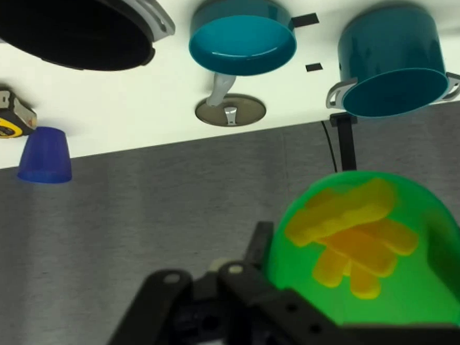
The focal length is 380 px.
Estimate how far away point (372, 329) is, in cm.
9.4
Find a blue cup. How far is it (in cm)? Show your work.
Location: (47, 157)
Endpoints: (44, 183), (48, 127)
Size in the image = sqrt((48 - 44)**2 + (183 - 127)**2) = 56 px
True size ~ 8.8 cm
Distance from the camera = focal length * true size / size in the image = 380 * 8.8 / 56 = 59.7 cm
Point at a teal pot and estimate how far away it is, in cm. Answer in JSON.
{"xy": [388, 47], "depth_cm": 37.4}
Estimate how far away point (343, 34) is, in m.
0.427
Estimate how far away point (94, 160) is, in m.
1.167
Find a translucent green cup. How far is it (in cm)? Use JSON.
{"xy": [401, 297], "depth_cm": 15.0}
